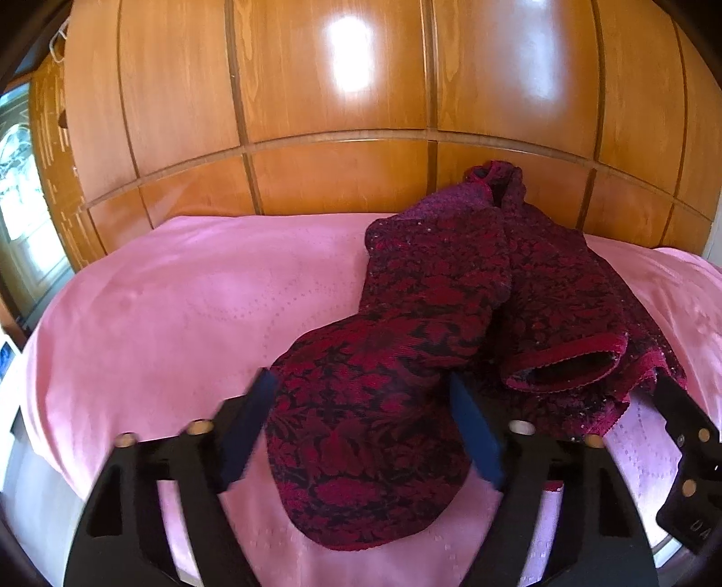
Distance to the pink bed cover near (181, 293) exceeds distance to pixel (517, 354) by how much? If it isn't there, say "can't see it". 169 mm
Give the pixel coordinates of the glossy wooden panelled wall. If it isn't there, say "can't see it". (315, 90)
